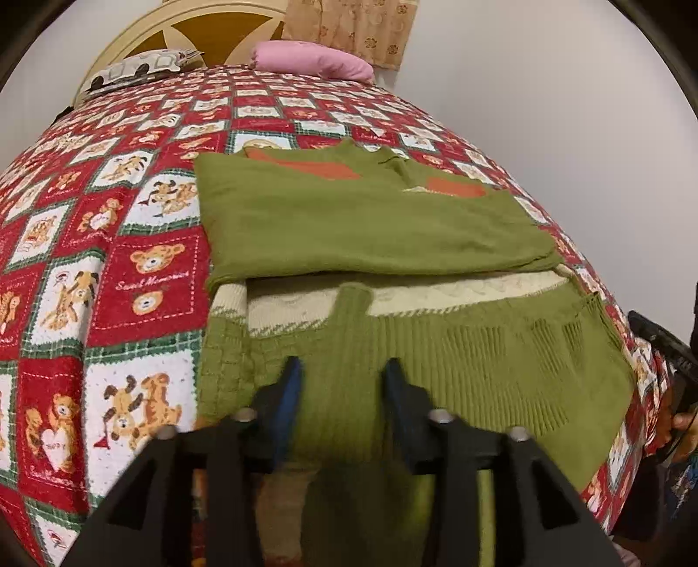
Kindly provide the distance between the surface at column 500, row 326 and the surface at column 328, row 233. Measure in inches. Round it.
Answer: roughly 5 in
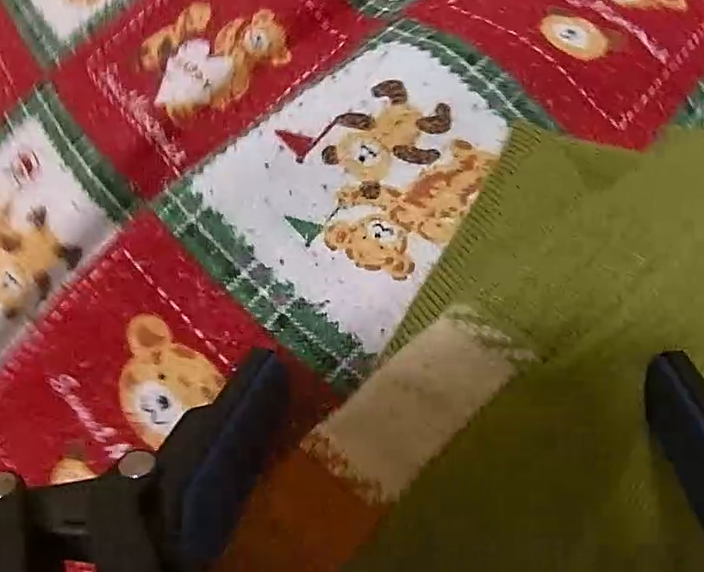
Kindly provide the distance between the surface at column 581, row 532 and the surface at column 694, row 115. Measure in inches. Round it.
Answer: roughly 5 in
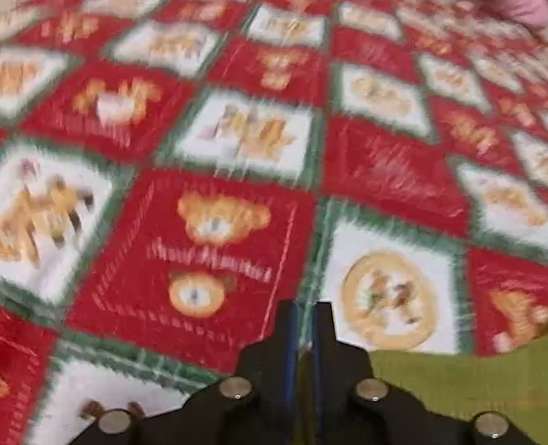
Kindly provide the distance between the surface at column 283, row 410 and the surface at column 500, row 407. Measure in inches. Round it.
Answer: roughly 5 in
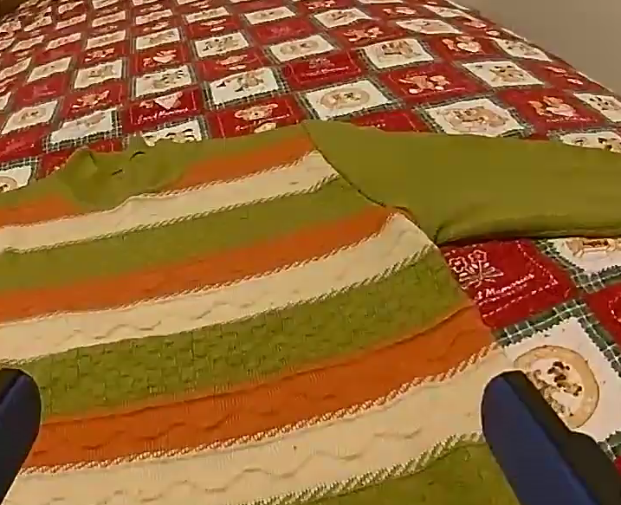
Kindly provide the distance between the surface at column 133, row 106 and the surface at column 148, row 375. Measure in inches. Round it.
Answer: roughly 16 in
